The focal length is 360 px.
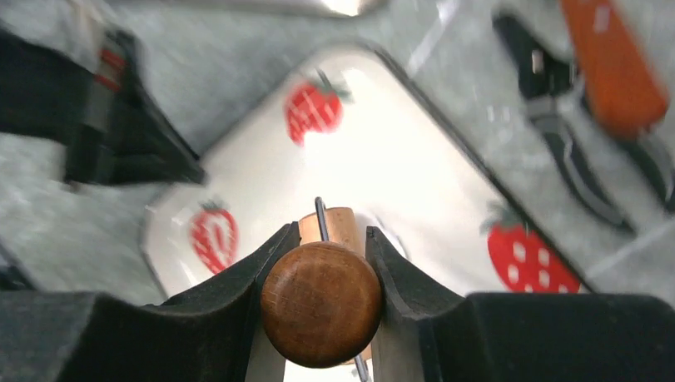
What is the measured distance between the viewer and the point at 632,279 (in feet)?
0.73

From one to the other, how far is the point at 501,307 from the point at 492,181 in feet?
0.78

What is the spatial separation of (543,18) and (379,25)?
12.2 centimetres

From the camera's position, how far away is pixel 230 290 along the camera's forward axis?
8.1 centimetres

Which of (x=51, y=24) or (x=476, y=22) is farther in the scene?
(x=51, y=24)

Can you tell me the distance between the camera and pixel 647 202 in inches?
8.85

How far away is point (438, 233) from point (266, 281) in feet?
0.63

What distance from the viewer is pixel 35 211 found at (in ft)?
1.28

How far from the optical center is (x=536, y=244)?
235 millimetres

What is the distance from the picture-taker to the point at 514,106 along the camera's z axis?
25.5cm

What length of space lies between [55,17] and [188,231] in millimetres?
318

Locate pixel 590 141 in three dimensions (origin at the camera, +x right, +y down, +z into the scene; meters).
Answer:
(0.171, -0.034, 0.238)

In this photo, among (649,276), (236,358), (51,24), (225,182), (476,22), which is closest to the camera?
(236,358)

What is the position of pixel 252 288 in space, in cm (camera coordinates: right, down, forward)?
(-2.0, 2.3, 8.5)

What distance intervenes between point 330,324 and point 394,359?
0.069 ft

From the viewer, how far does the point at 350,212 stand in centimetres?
26.7

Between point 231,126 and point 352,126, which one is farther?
point 231,126

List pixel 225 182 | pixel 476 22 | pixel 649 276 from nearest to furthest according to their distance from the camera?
pixel 649 276
pixel 476 22
pixel 225 182

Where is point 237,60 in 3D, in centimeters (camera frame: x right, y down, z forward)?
(-9.2, -12.0, 33.3)

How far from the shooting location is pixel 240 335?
0.240 feet

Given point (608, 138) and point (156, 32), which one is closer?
point (608, 138)

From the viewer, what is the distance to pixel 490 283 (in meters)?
0.24

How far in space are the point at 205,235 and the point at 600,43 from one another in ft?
1.01
